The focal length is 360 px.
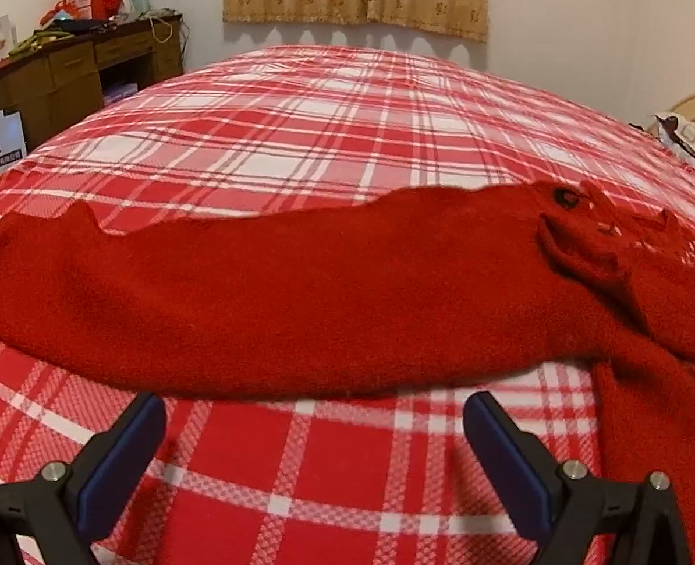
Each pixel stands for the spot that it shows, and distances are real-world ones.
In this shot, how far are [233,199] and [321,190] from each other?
0.064m

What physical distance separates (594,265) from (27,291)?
328 mm

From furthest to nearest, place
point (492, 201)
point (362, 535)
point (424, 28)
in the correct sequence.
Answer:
1. point (424, 28)
2. point (492, 201)
3. point (362, 535)

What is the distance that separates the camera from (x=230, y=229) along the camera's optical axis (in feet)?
0.662

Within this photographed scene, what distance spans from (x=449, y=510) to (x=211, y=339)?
0.383 ft

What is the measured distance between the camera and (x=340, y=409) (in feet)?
0.432

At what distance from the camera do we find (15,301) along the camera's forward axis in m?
0.132

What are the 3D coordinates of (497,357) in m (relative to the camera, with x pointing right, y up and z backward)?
(0.069, -0.034, -0.150)

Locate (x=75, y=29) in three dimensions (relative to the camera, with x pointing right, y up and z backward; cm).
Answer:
(-115.3, 114.9, -91.3)

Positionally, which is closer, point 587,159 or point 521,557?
point 521,557

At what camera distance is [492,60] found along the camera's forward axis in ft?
5.434

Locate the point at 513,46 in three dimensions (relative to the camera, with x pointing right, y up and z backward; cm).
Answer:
(99.7, 135.8, -156.7)

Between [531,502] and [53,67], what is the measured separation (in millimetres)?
1753

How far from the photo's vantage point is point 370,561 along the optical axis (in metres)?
0.090

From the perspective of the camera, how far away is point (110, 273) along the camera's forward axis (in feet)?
0.510

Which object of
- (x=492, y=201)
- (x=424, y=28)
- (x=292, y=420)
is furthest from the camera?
(x=424, y=28)

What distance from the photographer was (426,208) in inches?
9.41

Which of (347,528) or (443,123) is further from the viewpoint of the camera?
(443,123)

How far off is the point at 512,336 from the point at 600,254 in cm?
8.9

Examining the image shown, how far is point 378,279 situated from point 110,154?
29.0 cm

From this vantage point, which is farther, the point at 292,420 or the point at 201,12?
the point at 201,12

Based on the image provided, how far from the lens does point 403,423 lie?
130mm

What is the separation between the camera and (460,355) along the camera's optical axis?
0.150 m
